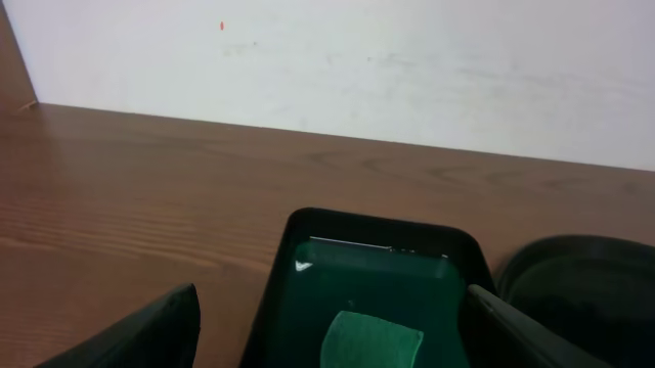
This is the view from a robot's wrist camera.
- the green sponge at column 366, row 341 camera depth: 23.3 centimetres
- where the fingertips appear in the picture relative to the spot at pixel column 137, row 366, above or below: above
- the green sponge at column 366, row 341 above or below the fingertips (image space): below
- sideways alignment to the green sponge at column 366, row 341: right 2.7 centimetres
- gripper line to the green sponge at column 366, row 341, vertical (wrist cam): down 13.0 centimetres
